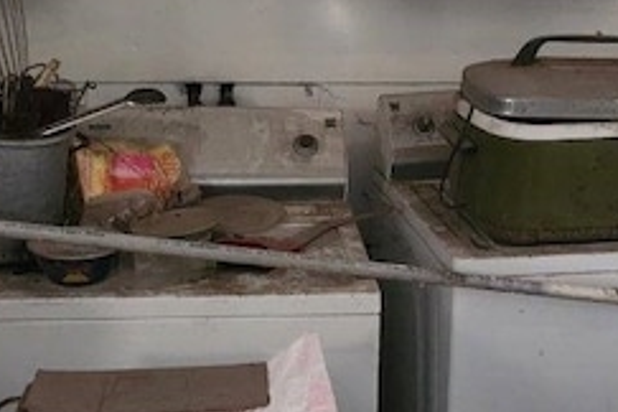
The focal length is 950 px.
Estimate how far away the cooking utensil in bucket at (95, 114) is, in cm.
197.0
